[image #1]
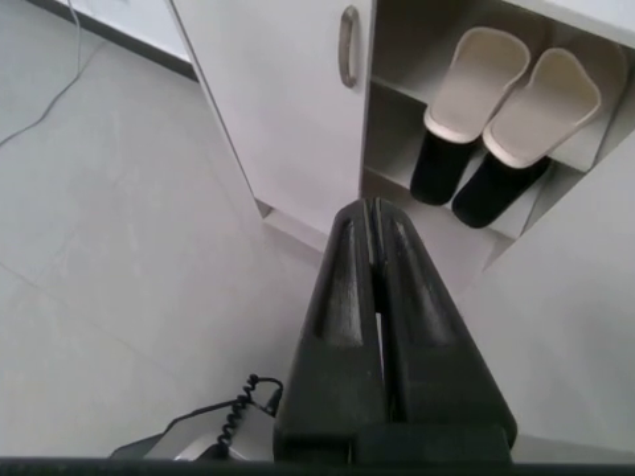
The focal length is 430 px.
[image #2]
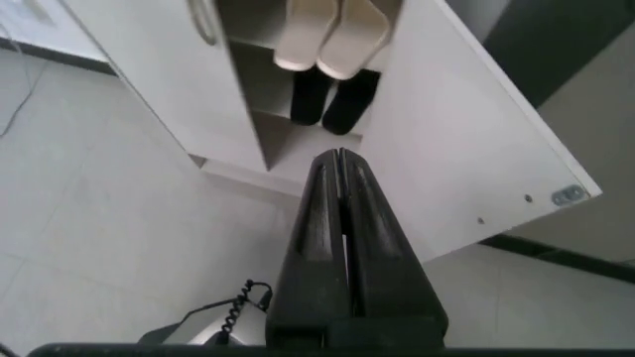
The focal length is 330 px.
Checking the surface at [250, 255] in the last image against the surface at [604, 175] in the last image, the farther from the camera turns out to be the surface at [250, 255] in the last image.
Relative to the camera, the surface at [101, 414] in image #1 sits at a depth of 1.073 metres.
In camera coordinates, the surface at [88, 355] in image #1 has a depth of 1.117 metres.
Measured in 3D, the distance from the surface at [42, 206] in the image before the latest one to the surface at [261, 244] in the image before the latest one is 0.644 metres.
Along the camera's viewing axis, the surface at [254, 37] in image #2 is 0.605 metres out.
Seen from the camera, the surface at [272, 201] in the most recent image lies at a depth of 1.091 metres.
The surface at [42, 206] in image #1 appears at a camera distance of 1.244 metres.
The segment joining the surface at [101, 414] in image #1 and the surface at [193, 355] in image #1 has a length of 0.261 metres.
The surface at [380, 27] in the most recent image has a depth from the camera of 0.548 metres.
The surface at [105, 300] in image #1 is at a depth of 1.149 metres.
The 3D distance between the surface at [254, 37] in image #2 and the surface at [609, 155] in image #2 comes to 0.613 metres.
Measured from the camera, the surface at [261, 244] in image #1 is 1.125 metres away.
